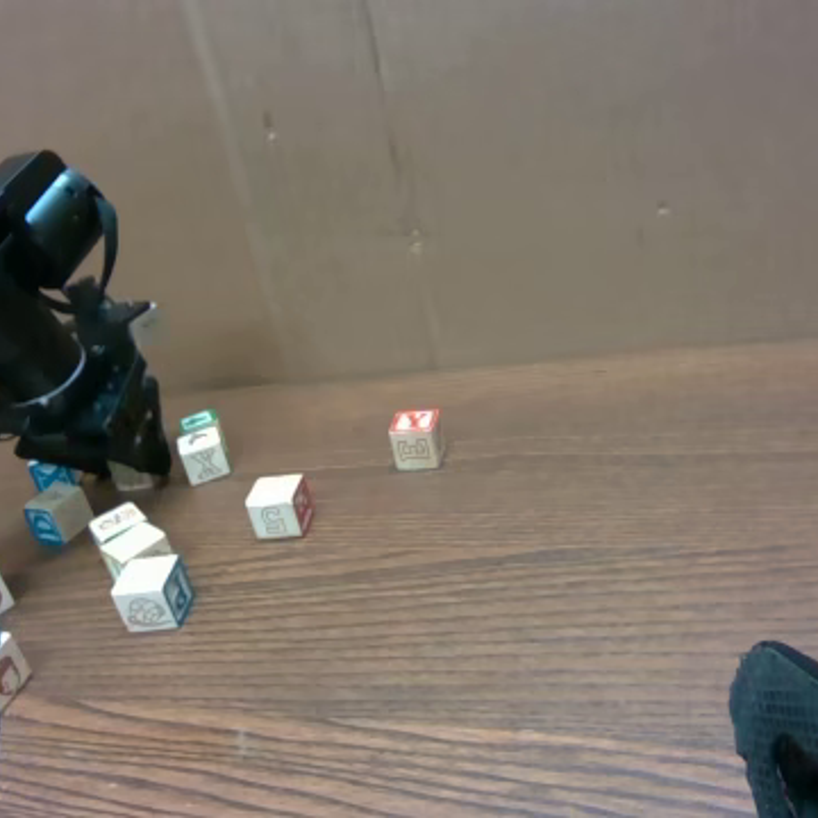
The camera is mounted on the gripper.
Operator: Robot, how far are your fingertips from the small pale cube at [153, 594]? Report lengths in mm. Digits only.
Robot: 330
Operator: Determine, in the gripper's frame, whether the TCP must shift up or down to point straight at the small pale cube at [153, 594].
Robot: down
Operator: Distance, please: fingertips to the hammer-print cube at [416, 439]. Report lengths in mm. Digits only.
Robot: 402
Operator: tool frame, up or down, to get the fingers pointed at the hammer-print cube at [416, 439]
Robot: down
